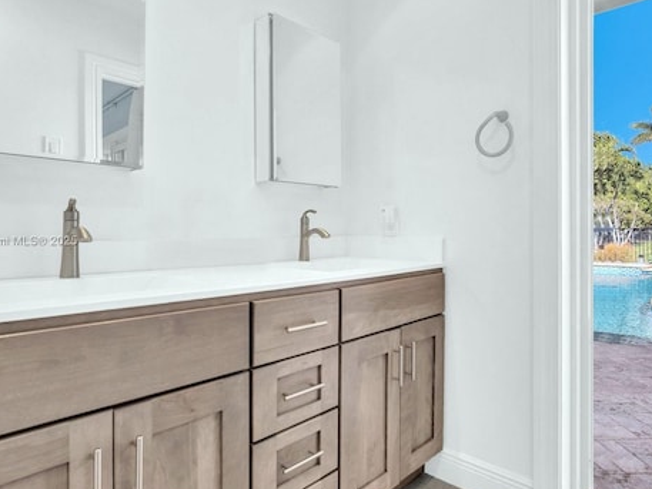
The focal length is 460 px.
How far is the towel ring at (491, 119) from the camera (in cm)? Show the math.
Endpoints: (494, 111), (494, 158)
Real span ≈ 17.9 cm
Apparent span = 158 - 111 = 47 px
Distance = focal length · real span / apparent span = 460 · 17.9 / 47 = 175.2 cm
